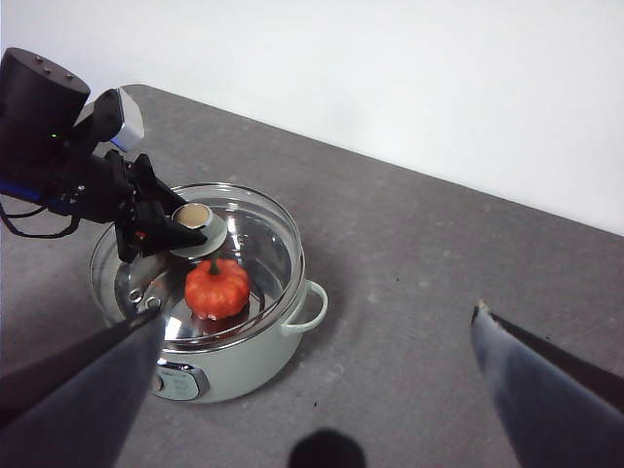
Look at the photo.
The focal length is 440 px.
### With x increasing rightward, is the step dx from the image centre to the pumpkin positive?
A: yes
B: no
B

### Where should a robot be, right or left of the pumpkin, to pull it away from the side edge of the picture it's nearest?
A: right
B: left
A

